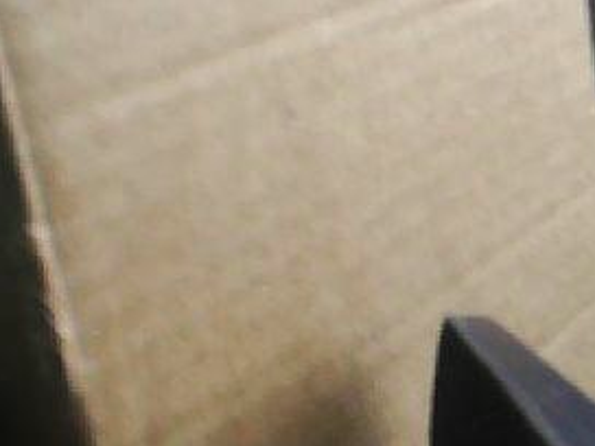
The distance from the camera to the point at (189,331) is 11.3 cm.
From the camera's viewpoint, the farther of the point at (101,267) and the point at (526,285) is the point at (526,285).
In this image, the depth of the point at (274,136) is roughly 12.0 cm.
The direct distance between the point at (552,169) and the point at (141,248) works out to 8.1 cm.
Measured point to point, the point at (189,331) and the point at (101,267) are 1.4 cm apart.
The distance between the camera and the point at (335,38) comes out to 12.6 cm.
